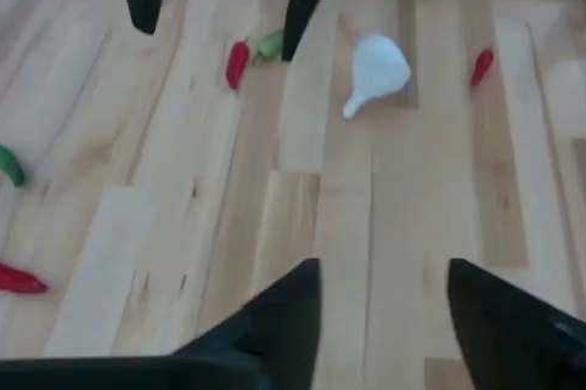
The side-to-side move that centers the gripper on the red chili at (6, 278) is twenty-five centimetres left.
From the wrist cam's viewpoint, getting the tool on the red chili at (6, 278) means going down.
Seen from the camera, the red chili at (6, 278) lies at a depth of twenty-seven centimetres.
